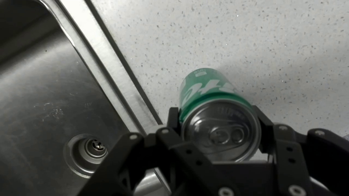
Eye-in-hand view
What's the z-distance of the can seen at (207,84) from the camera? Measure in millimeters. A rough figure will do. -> Estimated at 159 mm.
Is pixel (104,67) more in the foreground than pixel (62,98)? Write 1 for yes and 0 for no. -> 1
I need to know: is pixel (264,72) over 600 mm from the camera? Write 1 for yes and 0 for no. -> 0
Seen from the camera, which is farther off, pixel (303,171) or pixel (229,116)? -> That would be pixel (229,116).
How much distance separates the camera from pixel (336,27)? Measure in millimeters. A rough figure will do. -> Close to 249 mm.
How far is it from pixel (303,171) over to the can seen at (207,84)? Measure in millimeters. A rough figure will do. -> About 92 mm apart.
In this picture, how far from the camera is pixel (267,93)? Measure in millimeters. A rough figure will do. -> About 276 mm from the camera.
